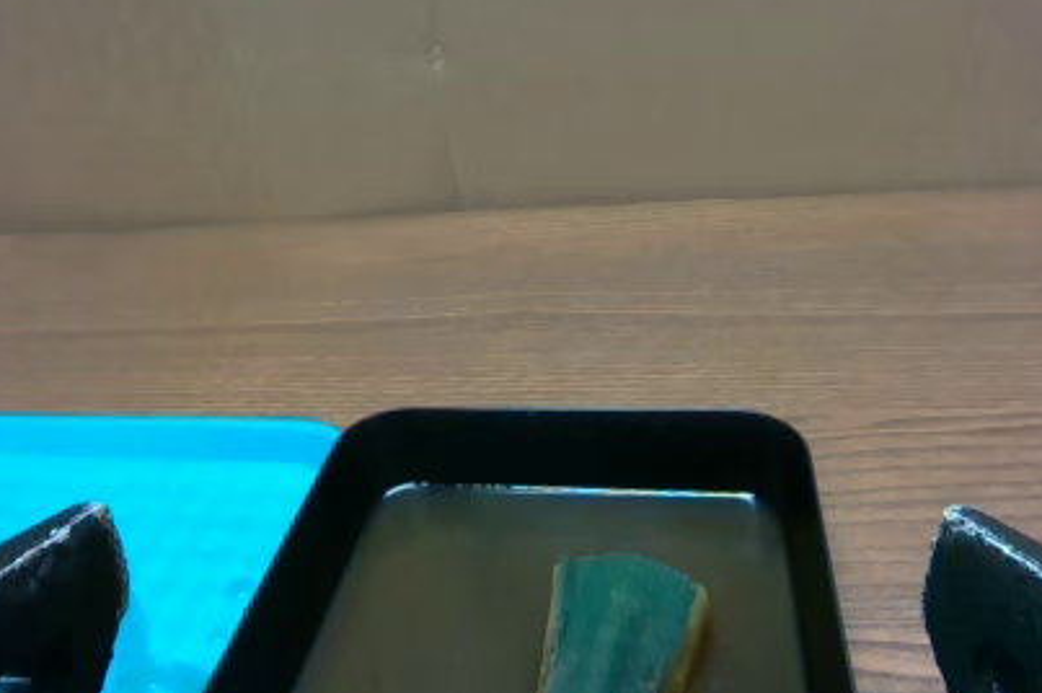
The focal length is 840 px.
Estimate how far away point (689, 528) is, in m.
0.33
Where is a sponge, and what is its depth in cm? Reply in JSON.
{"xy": [627, 606], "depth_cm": 27.0}
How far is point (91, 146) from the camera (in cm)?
67.5
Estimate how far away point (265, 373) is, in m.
0.48
